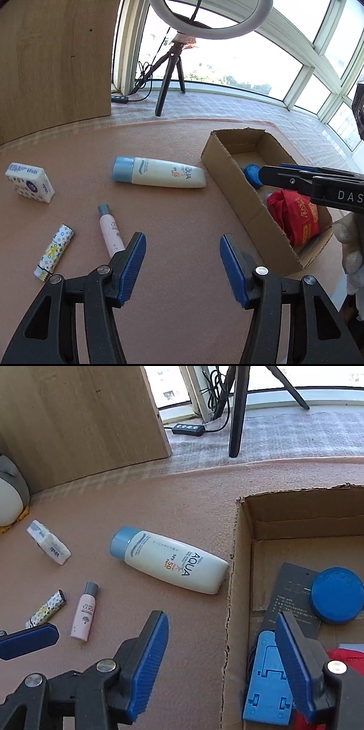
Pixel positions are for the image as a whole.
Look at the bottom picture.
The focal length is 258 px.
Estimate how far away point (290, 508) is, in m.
0.23
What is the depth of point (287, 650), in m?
0.09
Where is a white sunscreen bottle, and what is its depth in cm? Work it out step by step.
Location: (169, 564)
Edges: (160, 580), (175, 539)
Apparent size = √((175 - 160)² + (580 - 539)²) = 44 px
Actual size ≈ 4.5 cm
Depth = focal length × actual size / apparent size = 258 × 4.5 / 44 = 26.4 cm
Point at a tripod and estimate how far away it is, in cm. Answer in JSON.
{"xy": [240, 385], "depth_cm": 30.9}
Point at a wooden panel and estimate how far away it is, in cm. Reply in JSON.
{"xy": [52, 374], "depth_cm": 28.9}
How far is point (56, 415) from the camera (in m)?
0.35
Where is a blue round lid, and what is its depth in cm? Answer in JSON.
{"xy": [336, 594], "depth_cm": 19.9}
